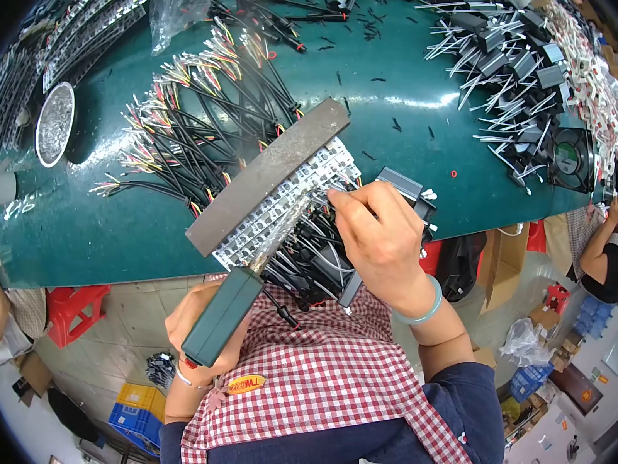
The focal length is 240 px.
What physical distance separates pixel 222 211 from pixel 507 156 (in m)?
0.424

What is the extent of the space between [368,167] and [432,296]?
0.567 ft

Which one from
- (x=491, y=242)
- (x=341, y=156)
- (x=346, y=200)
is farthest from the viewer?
(x=491, y=242)

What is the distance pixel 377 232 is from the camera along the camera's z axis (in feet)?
0.600

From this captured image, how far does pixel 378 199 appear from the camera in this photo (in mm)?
196

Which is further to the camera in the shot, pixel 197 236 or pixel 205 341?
pixel 197 236

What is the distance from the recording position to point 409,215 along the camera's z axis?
193mm

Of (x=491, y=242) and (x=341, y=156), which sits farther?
(x=491, y=242)

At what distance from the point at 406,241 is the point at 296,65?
22.8 cm

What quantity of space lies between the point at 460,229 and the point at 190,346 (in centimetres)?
36.3

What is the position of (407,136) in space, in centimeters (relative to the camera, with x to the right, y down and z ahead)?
(12.2, -12.0, 26.3)

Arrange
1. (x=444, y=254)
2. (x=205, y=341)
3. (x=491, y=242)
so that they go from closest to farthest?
1. (x=205, y=341)
2. (x=444, y=254)
3. (x=491, y=242)

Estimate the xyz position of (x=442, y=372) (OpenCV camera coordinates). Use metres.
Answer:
(0.170, 0.181, 0.231)

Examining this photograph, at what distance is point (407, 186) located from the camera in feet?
0.773

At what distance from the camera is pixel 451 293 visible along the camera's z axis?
0.599m

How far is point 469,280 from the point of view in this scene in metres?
0.550

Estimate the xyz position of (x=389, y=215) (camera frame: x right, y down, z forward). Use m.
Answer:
(0.067, -0.013, 0.190)

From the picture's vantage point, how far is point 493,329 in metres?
1.347

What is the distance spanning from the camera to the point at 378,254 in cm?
18.0

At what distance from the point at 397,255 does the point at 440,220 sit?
167 millimetres

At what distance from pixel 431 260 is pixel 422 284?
1.313 feet

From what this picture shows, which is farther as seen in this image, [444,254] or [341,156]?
[444,254]

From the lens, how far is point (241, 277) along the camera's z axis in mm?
165
